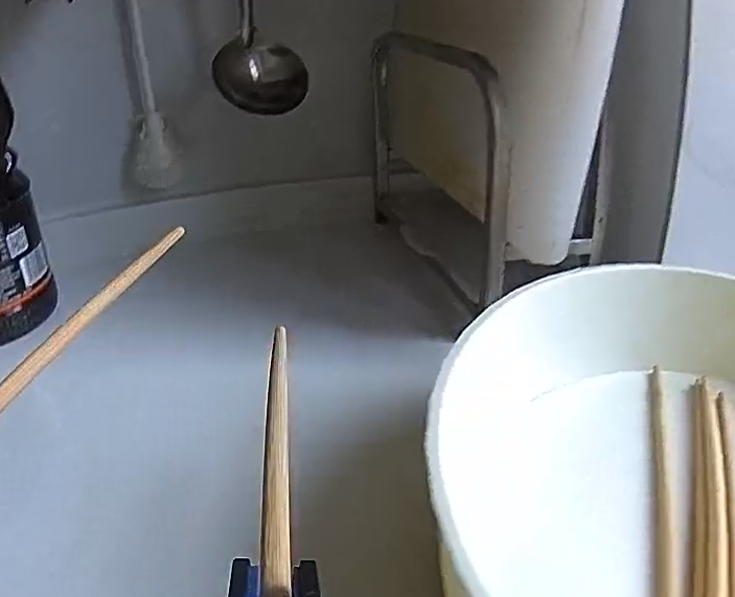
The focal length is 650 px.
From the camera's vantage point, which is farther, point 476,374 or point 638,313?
point 638,313

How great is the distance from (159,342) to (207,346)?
3.4 centimetres

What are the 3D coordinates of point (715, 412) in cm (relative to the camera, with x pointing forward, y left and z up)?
(28.8, -17.7, -4.7)

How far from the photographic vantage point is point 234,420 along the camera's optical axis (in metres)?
0.327

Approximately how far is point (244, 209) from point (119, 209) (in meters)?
0.106

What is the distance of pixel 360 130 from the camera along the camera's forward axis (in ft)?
1.790

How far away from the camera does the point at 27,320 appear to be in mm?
411

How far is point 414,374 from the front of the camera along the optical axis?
0.364 m

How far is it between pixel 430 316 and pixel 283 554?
308mm

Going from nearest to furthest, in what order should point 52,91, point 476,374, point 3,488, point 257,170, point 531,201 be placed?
point 476,374, point 3,488, point 531,201, point 52,91, point 257,170

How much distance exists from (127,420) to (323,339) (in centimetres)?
13.1

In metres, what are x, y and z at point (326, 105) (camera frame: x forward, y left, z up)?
(0.528, 0.030, 0.165)

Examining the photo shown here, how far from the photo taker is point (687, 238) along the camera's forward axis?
0.354 m

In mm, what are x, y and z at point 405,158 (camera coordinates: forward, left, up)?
(506, -32, 112)

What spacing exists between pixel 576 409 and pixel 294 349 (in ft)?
0.568

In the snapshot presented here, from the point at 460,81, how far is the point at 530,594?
0.289 m

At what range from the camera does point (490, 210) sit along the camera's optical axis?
0.354 m

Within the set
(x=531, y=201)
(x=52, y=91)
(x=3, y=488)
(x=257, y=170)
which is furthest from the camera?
(x=257, y=170)

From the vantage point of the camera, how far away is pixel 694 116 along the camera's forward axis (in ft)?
1.043

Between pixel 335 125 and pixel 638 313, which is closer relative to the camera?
pixel 638 313

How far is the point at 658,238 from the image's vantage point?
0.354m

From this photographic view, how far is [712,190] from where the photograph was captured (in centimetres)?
34.3

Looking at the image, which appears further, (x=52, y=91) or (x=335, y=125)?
(x=335, y=125)
